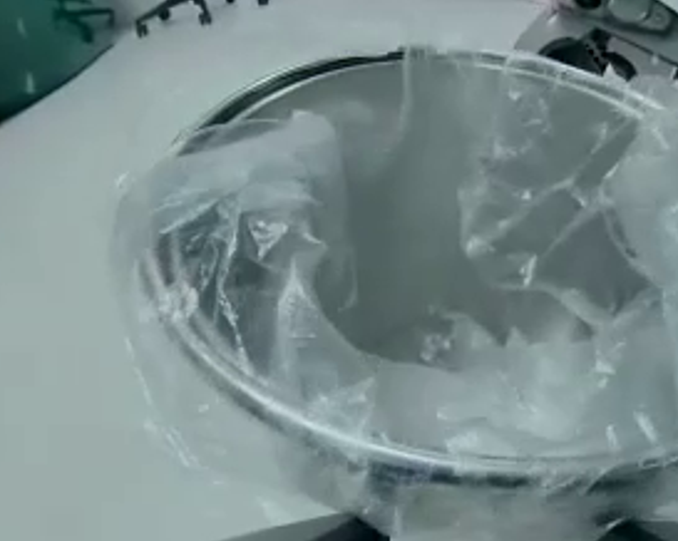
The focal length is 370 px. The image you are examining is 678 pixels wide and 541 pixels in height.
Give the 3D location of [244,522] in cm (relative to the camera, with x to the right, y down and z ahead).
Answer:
(-10.2, 22.4, 31.6)

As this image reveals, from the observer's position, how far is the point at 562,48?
0.214 m

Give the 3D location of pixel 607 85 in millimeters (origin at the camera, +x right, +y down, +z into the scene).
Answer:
(147, -119, 177)

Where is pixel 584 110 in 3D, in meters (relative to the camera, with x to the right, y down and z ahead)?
(0.136, -0.103, 0.186)

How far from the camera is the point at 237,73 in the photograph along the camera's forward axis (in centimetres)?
113.1

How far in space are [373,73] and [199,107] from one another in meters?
0.922

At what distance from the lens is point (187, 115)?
0.948 metres

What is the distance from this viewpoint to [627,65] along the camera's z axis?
18.4 cm

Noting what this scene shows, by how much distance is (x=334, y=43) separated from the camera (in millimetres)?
1270

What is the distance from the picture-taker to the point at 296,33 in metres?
1.411

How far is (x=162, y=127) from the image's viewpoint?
3.014 ft

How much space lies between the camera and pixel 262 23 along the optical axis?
1.602m

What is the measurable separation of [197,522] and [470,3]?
2482 mm

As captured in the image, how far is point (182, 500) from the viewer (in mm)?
341
